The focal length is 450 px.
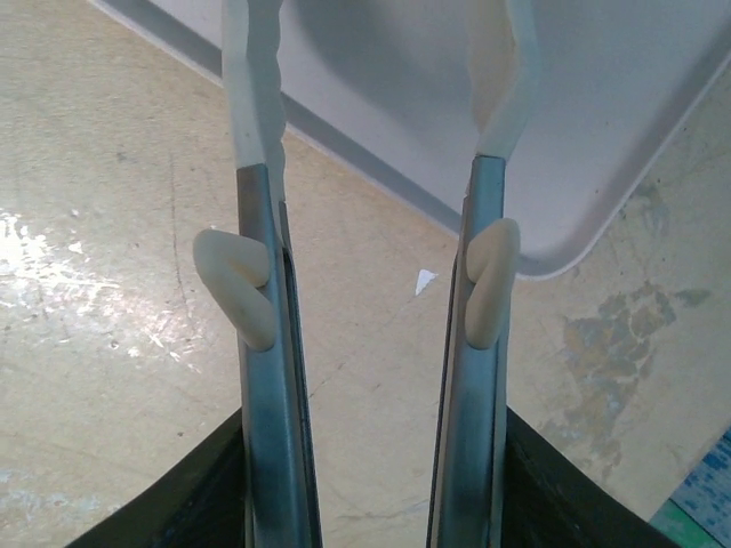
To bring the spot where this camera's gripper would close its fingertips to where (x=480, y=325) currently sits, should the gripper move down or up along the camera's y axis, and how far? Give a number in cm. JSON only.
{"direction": "up", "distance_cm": 2.4}

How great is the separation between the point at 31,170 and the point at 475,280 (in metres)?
0.155

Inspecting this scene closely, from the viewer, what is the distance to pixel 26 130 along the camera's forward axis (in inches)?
5.71

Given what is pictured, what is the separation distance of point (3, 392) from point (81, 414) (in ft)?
0.095

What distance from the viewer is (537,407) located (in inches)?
11.08

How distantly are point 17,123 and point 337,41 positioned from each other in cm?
11.1

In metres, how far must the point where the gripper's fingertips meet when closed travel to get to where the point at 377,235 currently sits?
0.115

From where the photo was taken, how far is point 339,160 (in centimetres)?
16.8

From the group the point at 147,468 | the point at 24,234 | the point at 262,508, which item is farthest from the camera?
the point at 147,468

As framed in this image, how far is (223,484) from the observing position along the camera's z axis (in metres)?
0.069

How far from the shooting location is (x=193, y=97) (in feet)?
0.514

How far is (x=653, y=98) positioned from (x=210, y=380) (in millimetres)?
251

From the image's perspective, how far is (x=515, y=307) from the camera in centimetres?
24.3

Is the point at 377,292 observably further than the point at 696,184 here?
No

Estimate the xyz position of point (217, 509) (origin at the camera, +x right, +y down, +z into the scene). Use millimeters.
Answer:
(-22, 36, 67)

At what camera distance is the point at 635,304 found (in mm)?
274

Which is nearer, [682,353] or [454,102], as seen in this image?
[454,102]

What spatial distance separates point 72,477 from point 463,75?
0.243m

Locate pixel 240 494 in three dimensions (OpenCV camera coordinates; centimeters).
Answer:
(-2.2, 3.9, 7.7)

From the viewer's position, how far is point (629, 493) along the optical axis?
0.361 meters

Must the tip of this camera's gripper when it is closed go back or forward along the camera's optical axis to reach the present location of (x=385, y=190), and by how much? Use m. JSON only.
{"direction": "forward", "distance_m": 0.082}

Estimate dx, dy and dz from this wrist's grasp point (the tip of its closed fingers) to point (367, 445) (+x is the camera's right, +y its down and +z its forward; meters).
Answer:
(-0.001, 0.064, 0.152)

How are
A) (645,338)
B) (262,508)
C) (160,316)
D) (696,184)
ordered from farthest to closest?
(645,338)
(696,184)
(160,316)
(262,508)

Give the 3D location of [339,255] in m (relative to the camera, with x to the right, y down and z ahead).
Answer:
(-0.011, -0.007, 0.198)

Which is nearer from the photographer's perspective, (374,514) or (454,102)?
(454,102)

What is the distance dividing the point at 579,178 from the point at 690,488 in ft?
1.264

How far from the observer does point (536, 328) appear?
254 millimetres
